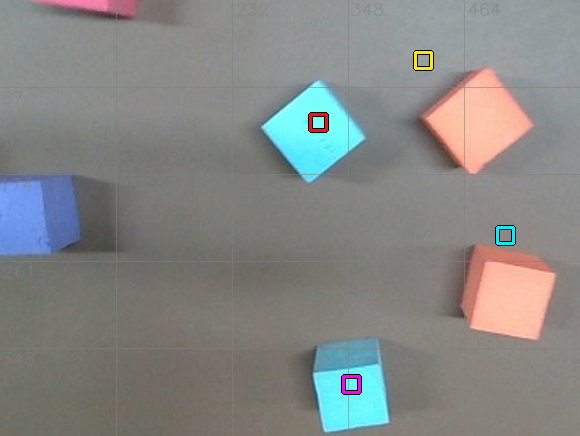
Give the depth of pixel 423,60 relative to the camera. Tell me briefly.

54.2 centimetres, roughly.

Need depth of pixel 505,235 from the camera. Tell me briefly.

56.3 centimetres or so.

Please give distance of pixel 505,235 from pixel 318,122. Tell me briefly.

About 20.6 centimetres.

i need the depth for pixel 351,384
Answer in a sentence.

That's 54.5 centimetres.

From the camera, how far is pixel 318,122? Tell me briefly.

Roughly 50.4 centimetres.

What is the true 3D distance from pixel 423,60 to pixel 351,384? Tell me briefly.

Roughly 28.8 centimetres in a straight line.

